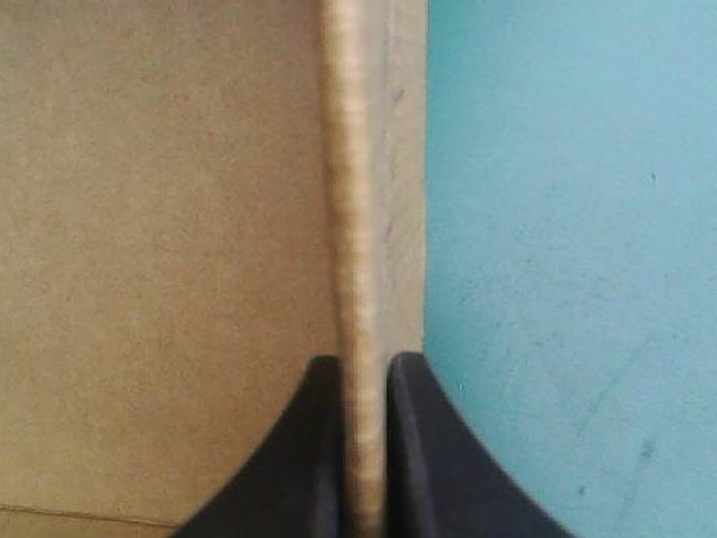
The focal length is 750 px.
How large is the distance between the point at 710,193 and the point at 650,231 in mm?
39

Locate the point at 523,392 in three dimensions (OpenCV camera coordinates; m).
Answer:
(0.086, 0.064, 0.400)

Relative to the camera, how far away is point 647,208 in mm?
414

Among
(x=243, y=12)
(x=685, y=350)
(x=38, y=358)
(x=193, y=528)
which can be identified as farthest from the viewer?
(x=685, y=350)

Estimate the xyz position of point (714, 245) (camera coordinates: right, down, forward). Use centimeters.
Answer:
(18.9, -1.3, 40.4)

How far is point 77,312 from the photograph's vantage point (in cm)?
18.6

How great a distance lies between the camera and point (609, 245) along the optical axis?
412 millimetres

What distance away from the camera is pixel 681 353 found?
0.393 m

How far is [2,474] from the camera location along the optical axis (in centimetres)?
20.2

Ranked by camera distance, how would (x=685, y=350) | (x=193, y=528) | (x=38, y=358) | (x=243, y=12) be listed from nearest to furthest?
1. (x=193, y=528)
2. (x=243, y=12)
3. (x=38, y=358)
4. (x=685, y=350)

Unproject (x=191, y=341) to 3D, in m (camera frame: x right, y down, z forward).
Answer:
(-0.040, 0.017, 0.182)

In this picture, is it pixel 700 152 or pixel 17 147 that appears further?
pixel 700 152

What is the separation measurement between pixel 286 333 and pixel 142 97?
0.063 m

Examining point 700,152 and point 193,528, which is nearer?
point 193,528

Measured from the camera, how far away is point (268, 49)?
15.7 centimetres

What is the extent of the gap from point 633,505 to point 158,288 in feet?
0.951

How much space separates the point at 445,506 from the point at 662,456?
341mm

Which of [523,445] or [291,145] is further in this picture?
[523,445]

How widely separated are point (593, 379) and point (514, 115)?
15.6 cm

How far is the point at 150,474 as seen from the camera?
195 mm

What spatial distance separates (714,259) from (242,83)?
12.76 inches

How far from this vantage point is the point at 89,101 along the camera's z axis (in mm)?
171

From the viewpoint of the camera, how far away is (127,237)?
0.586ft
